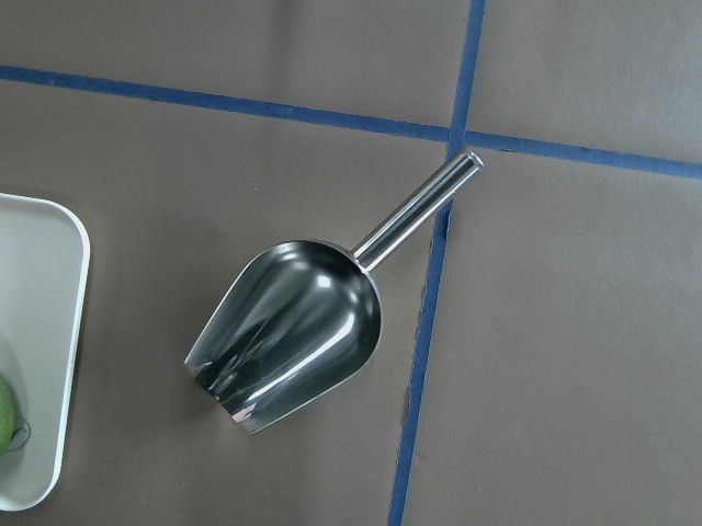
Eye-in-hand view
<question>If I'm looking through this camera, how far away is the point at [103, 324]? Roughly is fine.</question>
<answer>37 cm.</answer>
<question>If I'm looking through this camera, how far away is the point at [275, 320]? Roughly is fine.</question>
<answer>33 cm.</answer>
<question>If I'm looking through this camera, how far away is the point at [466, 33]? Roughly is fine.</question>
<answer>35 cm.</answer>
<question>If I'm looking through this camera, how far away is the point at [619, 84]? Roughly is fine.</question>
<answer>35 cm.</answer>
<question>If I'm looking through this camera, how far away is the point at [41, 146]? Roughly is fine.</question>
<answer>36 cm.</answer>
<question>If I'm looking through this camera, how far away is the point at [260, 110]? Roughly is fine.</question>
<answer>36 cm.</answer>
